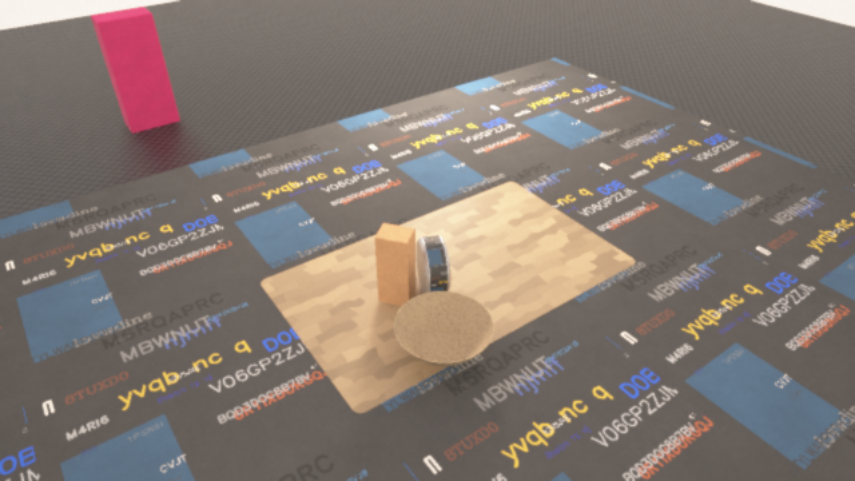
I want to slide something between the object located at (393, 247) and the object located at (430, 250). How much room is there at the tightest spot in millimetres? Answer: 8
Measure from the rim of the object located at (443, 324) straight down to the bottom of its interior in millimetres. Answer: 43
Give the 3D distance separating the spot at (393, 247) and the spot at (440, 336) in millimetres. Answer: 134
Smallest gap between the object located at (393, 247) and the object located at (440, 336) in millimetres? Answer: 28
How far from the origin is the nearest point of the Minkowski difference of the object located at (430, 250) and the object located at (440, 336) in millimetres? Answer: 15
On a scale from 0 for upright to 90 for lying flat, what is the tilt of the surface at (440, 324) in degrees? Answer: 42
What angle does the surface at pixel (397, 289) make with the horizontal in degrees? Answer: 90
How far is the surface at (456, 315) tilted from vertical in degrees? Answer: 39
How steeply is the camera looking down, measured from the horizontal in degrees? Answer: 37
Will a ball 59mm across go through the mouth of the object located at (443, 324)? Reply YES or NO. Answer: YES
